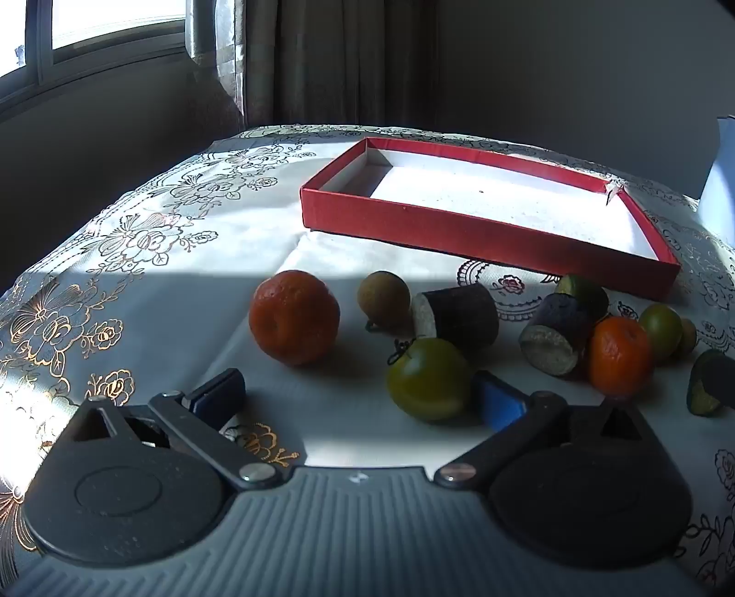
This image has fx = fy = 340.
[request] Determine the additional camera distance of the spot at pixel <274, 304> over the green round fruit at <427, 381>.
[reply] 0.021m
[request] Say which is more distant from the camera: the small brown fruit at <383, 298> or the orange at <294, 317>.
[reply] the small brown fruit
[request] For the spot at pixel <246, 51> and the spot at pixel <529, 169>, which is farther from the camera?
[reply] the spot at pixel <246, 51>
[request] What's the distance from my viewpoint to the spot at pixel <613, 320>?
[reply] 0.144m
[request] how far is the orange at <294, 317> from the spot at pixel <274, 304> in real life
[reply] 0.010m
